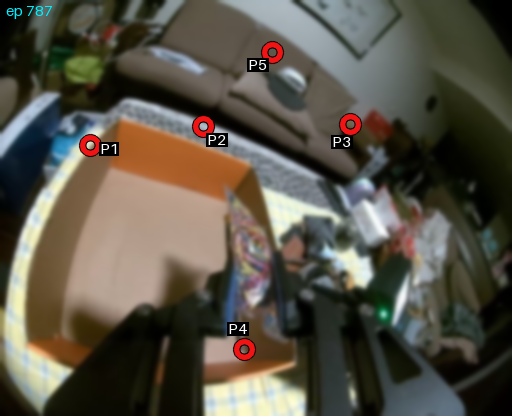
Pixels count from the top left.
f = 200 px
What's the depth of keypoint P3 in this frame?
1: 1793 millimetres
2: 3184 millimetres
1
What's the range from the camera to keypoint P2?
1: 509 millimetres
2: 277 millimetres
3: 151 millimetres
1
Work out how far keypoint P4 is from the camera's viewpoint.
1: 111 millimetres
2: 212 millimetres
2
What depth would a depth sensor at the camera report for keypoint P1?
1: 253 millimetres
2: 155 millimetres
1
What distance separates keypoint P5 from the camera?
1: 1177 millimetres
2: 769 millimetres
1
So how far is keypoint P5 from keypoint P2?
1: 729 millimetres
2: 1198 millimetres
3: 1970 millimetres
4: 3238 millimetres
2
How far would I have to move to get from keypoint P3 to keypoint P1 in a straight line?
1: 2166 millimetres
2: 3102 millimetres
1
